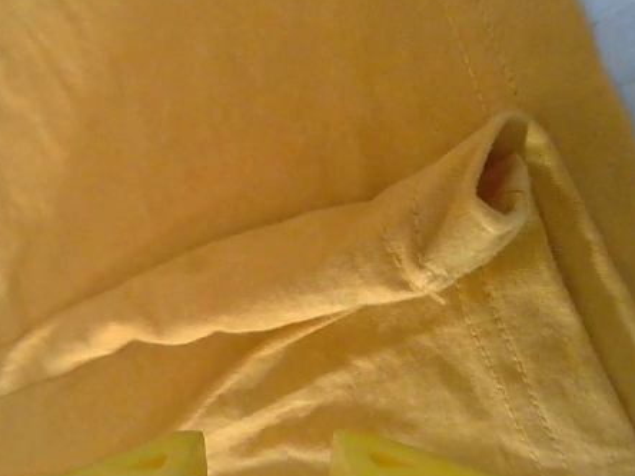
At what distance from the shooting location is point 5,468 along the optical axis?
0.24 m

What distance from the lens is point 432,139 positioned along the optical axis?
12.6 cm

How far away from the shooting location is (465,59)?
0.394 ft

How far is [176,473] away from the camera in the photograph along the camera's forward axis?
7.6cm

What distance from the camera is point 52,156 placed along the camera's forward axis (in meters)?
0.18

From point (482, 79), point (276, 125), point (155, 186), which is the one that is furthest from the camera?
point (155, 186)

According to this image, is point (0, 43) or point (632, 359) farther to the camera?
point (0, 43)

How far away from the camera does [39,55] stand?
0.569 ft

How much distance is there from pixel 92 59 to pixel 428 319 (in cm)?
12.3

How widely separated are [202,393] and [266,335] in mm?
34

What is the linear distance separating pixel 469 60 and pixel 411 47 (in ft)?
0.04

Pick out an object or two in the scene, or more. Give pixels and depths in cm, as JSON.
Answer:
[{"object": "shirt", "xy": [165, 117], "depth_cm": 15.7}]

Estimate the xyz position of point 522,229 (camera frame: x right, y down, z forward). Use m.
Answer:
(0.042, -0.002, 0.120)

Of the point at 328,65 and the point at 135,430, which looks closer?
the point at 328,65

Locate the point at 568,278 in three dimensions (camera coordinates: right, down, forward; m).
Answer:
(0.052, 0.008, 0.122)

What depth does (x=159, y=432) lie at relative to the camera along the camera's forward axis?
0.18 m

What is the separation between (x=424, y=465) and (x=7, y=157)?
0.590 ft

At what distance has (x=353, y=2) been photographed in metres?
0.13
